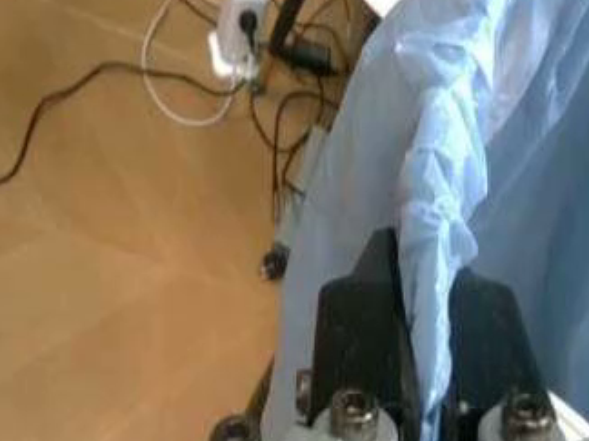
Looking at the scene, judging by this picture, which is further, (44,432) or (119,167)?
(119,167)

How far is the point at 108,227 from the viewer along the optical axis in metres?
1.016

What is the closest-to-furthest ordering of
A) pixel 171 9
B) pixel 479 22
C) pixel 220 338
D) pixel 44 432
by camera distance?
pixel 479 22, pixel 44 432, pixel 220 338, pixel 171 9

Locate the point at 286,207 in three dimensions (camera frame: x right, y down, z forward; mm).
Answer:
(-11, -17, 1109)

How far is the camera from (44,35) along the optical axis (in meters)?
1.164

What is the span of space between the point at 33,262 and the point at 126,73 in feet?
1.167

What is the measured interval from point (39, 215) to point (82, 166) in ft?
0.338

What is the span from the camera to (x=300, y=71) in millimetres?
1329

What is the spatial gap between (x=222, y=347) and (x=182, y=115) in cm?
37.9

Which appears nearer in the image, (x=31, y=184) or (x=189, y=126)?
(x=31, y=184)

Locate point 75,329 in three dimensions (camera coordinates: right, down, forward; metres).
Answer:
(-0.328, 0.125, 0.922)

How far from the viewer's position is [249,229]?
1100 millimetres

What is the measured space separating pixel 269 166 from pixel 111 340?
40.5cm

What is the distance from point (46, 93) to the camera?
1105 mm

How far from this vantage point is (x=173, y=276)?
1.010 meters

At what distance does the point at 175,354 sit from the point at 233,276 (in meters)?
0.153

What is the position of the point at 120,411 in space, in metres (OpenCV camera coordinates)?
(-0.252, 0.212, 0.885)

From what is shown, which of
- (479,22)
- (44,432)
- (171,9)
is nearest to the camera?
(479,22)

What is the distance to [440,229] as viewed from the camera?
10.4 centimetres

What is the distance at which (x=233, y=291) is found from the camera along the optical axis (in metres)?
1.031

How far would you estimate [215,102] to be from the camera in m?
1.213

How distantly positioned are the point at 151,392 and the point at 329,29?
790 millimetres

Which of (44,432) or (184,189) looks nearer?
(44,432)
